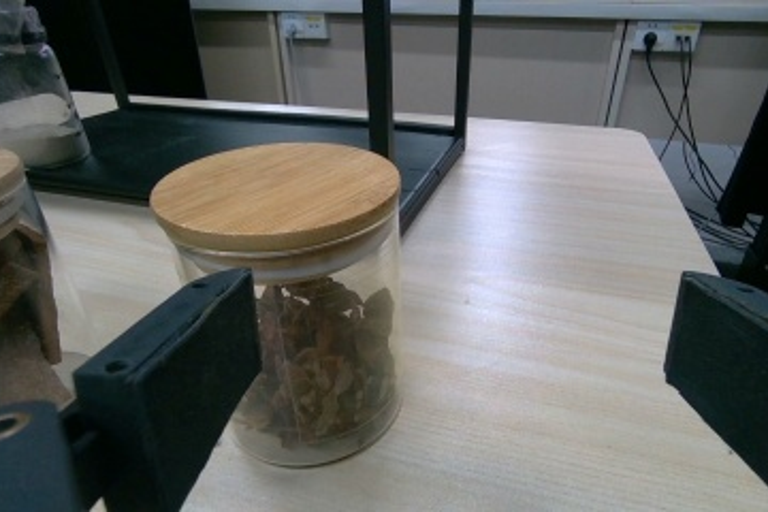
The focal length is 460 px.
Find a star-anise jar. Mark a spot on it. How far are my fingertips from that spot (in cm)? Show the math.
Where the fingertips would meet: at (454, 292), depth: about 11.2 cm
Star-anise jar: at (280, 210), depth: about 11.4 cm
Ahead = object depth - fingertip depth = 11.4 - 11.2 = 0.2 cm
Right of the fingertips: about -4.2 cm
Down from the fingertips: about -2.0 cm
Total distance = sqrt(ahead^2 + right^2 + down^2) = sqrt(0.2^2 + (-4.2)^2 + (-2.0)^2) = 4.7 cm
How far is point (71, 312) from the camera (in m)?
0.16
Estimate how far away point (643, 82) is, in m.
1.46
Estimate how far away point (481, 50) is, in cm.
155.4
